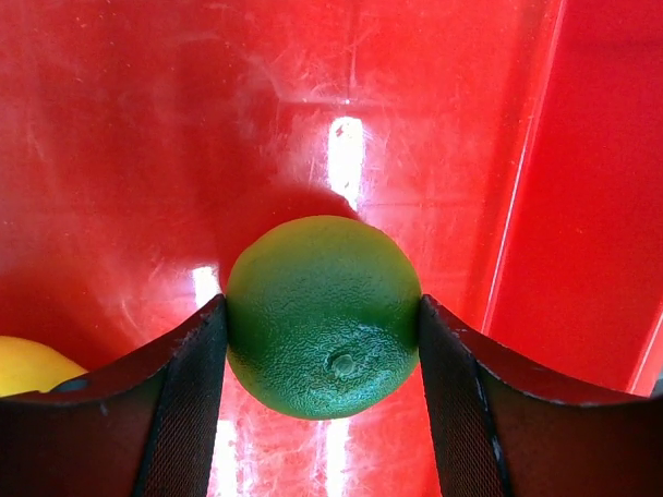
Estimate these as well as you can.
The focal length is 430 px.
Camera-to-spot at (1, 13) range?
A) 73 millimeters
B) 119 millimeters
B
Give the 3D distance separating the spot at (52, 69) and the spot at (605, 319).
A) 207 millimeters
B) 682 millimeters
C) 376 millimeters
A
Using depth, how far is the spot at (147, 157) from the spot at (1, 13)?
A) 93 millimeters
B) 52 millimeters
B
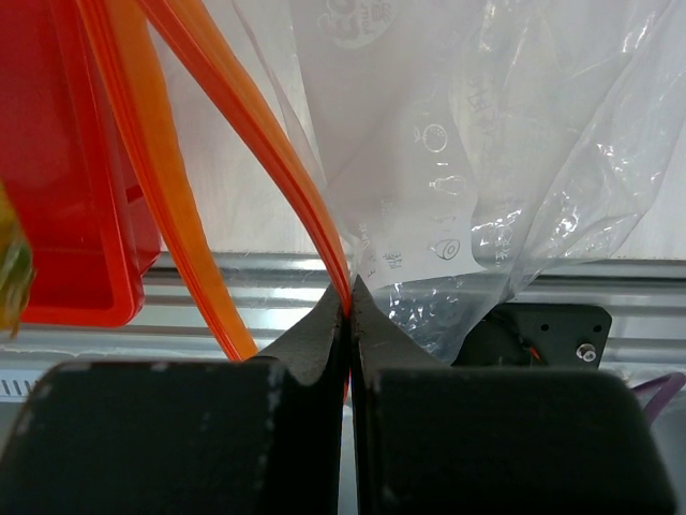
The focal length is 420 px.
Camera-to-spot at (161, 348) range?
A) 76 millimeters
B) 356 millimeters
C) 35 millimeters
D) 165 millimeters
B
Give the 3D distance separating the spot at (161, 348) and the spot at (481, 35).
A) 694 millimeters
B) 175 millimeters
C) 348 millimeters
C
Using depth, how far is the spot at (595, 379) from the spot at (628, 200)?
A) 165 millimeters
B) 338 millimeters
B
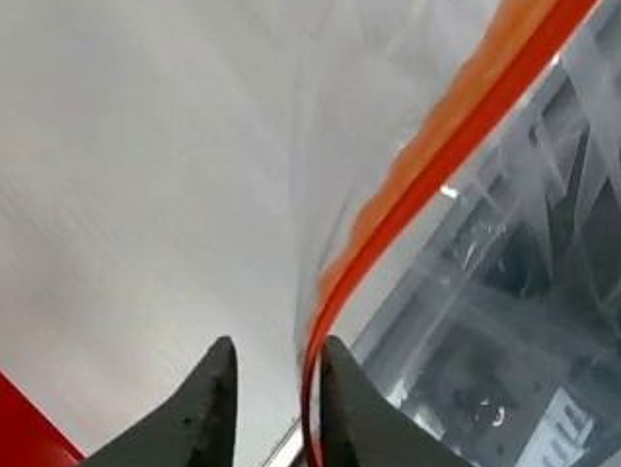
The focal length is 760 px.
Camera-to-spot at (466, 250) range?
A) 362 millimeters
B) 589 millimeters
A
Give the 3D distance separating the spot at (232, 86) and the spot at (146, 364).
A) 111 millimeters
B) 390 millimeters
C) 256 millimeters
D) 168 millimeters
A
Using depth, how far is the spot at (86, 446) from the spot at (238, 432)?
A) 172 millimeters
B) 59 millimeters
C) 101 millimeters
B
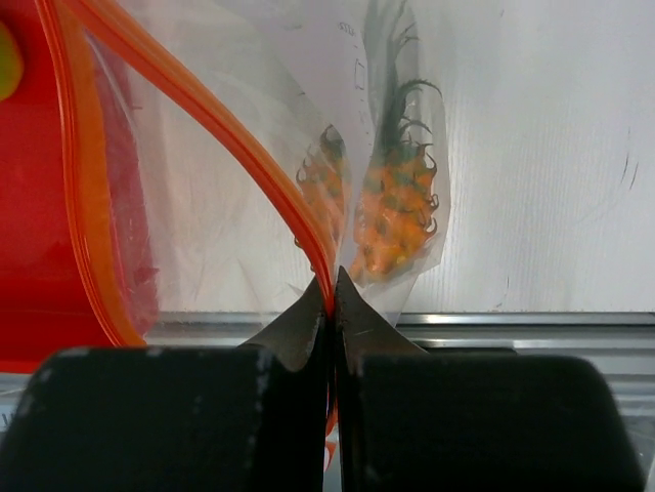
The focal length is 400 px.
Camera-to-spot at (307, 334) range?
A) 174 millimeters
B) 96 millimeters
B
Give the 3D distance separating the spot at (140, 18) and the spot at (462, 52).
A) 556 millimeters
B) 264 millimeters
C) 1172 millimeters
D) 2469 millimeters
B
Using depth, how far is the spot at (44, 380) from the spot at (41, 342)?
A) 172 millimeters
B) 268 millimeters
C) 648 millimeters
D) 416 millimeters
D
